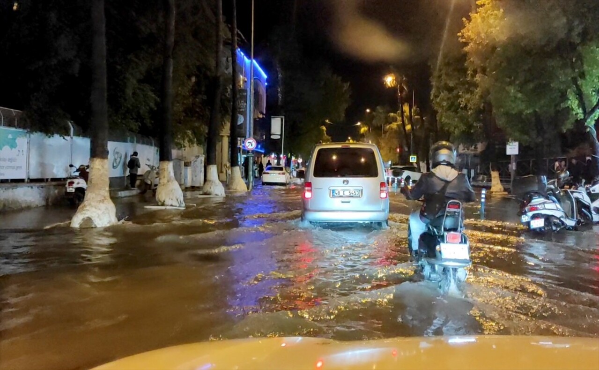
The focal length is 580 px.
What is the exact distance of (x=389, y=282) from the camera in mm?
7609

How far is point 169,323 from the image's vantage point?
18.8 feet

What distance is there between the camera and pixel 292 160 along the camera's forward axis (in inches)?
2603

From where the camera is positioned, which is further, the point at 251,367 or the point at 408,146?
the point at 408,146

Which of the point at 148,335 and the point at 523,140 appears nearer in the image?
the point at 148,335

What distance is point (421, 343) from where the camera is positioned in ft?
10.0

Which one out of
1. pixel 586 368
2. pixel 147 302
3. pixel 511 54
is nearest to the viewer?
pixel 586 368

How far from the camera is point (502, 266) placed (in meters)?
8.96

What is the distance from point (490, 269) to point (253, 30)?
86.2 ft

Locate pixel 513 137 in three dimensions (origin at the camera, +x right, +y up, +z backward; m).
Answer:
(10.34, 2.29, -28.11)

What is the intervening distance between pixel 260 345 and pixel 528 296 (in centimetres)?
490

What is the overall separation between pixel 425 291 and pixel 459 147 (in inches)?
1743

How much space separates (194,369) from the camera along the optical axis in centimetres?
260

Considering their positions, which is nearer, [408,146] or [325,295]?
[325,295]

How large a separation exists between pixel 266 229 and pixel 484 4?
18115mm

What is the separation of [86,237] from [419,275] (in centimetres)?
693

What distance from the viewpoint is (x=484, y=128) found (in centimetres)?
3284

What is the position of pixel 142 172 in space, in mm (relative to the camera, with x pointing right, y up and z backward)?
(-7498, 582, -27734)

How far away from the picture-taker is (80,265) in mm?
8641

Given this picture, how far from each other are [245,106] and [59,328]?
26034 millimetres

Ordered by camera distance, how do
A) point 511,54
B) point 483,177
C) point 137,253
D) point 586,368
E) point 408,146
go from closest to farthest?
point 586,368
point 137,253
point 511,54
point 483,177
point 408,146

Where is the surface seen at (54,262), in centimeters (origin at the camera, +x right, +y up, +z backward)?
(-374, -118, -886)

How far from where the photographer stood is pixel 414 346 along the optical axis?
297 centimetres
